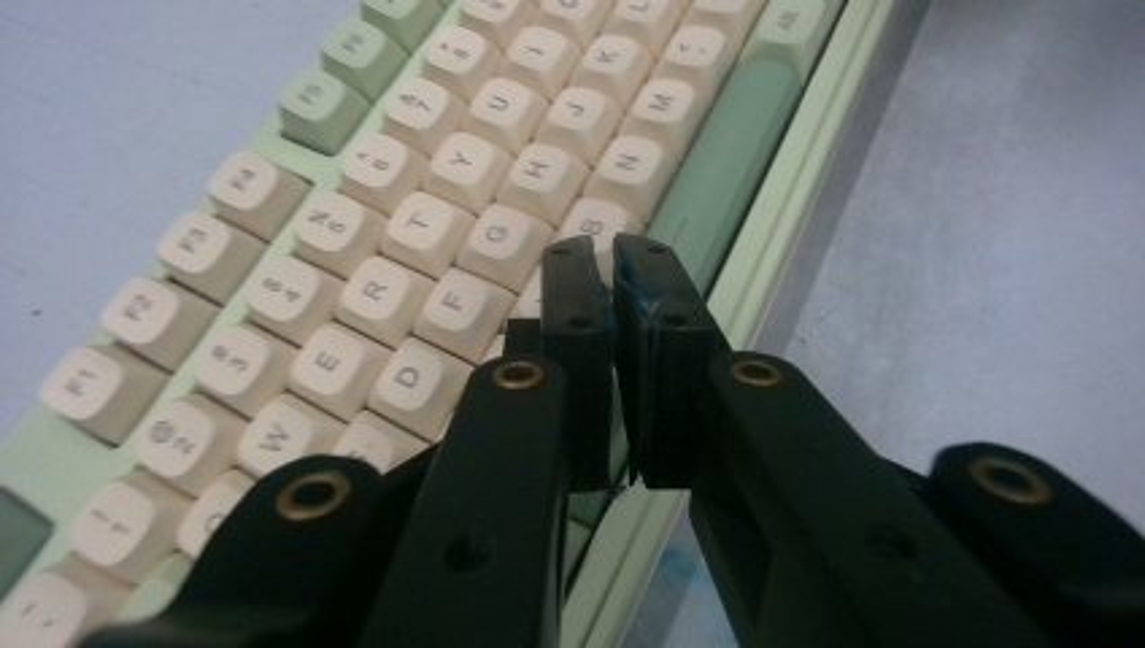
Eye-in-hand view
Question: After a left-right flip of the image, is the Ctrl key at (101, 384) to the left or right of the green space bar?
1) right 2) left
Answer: 1

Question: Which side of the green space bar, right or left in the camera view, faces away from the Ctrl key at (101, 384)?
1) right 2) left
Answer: 1

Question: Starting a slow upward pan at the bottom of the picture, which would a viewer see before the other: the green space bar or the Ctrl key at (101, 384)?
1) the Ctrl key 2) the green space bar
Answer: 1

